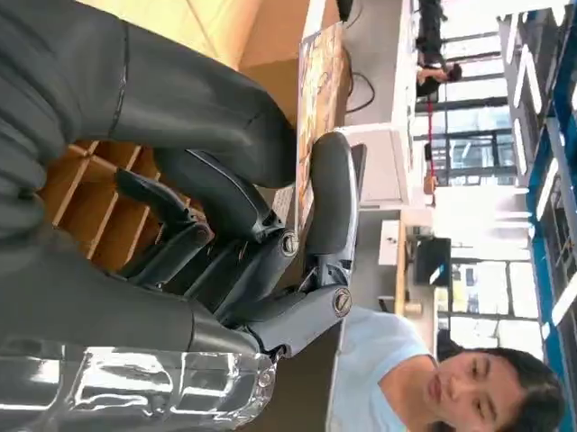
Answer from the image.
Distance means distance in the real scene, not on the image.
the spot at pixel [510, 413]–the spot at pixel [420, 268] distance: 217.9cm.
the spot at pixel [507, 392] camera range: 64.5cm.
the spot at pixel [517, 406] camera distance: 63.1cm.
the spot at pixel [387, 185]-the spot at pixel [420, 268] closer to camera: The spot at pixel [387, 185].
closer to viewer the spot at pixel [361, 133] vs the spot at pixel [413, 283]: The spot at pixel [361, 133].
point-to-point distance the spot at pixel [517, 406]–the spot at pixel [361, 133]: 53.5cm.
